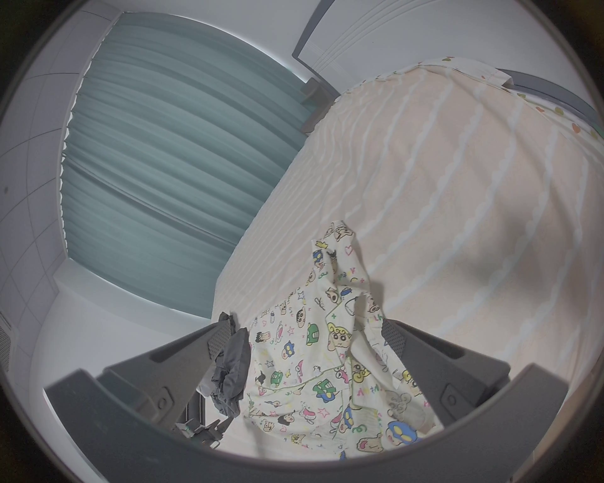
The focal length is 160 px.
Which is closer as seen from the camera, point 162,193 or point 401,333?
point 401,333

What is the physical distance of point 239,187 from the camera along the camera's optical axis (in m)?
1.436

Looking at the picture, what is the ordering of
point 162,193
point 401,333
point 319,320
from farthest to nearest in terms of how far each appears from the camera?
point 162,193, point 319,320, point 401,333

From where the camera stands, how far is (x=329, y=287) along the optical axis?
27.6 centimetres

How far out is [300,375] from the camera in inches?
11.93

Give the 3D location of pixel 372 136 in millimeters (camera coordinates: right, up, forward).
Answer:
(172, 253, 330)

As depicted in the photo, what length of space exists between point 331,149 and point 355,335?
62.5cm

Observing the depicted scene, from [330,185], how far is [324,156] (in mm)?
197

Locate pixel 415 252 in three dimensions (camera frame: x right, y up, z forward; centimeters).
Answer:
(19.0, -1.7, 23.6)

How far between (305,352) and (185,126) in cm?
169.6

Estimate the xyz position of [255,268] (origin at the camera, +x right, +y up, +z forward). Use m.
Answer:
(-0.239, -0.137, 0.819)

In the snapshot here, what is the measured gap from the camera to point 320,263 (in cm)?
40.1

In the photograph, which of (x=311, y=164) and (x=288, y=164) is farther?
(x=288, y=164)

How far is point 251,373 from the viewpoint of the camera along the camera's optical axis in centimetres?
46.5

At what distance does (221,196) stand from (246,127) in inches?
26.09

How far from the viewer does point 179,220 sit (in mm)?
1417

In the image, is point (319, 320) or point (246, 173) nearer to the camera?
point (319, 320)

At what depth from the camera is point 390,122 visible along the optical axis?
28.1cm

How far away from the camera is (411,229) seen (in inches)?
10.04

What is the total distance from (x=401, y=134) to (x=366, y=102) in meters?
0.240

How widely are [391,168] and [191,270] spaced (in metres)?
2.255

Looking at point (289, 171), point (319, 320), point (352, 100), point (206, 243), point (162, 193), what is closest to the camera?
point (319, 320)

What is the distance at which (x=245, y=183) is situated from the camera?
1430 mm
